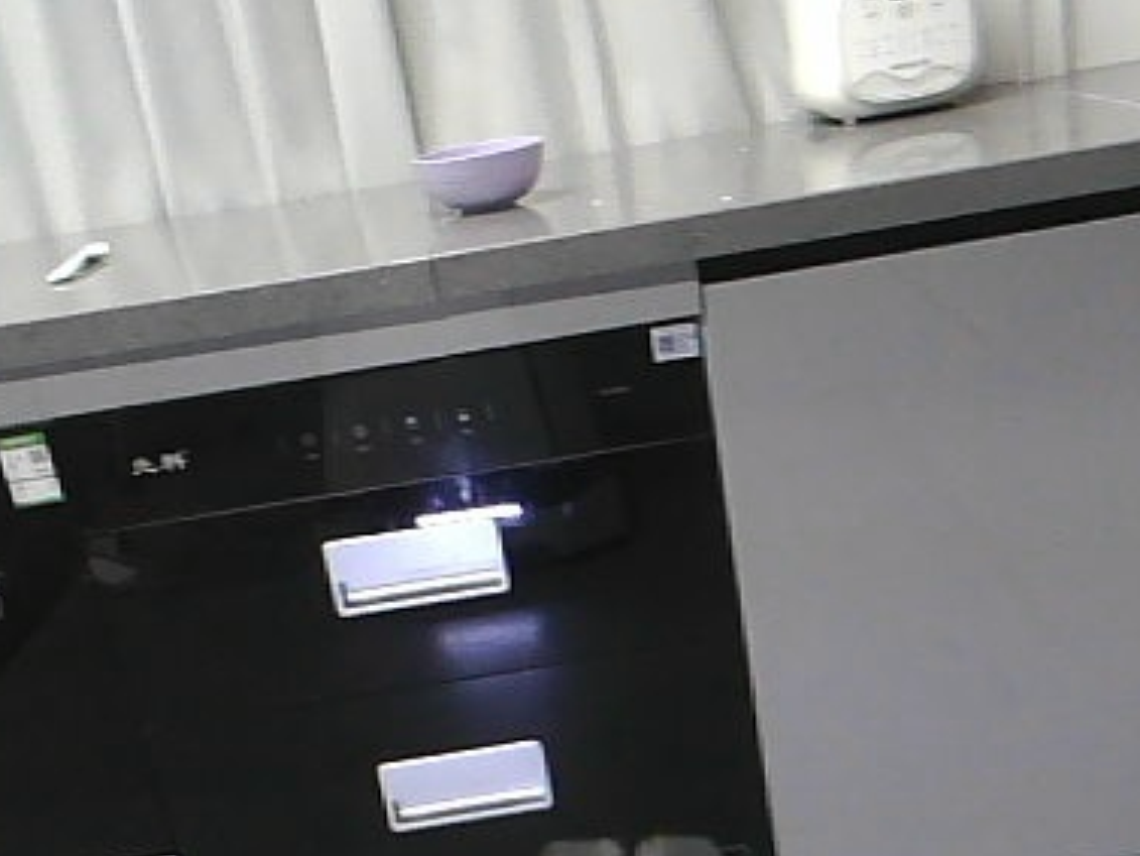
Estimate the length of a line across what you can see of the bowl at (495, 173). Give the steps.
Physical size ≈ 11.5 cm
Opposite edges: (423, 184), (540, 167)
Size in the image = √((540 − 423)² + (184 − 167)²) = 118 px
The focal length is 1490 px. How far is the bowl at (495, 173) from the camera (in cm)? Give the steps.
Depth = focal length × physical size ÷ size in the image = 1490 × 11.5 ÷ 118 = 145.2 cm
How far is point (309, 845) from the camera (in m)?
1.503
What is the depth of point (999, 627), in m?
1.443
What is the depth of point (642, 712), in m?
1.463
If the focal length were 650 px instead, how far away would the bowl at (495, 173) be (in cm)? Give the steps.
Depth = focal length × physical size ÷ size in the image = 650 × 11.5 ÷ 118 = 63.3 cm
